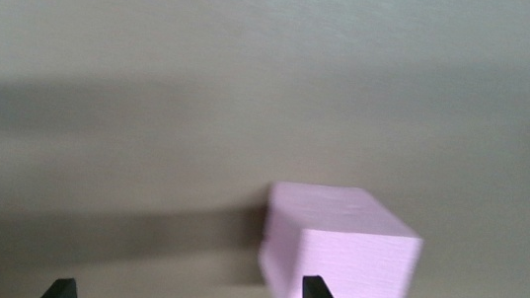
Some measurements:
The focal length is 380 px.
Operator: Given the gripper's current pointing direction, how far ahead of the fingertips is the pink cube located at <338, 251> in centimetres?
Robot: That'd be 1.9 cm.
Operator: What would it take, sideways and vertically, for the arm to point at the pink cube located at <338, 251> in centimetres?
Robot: Approximately 6.9 cm right and 0.5 cm up.
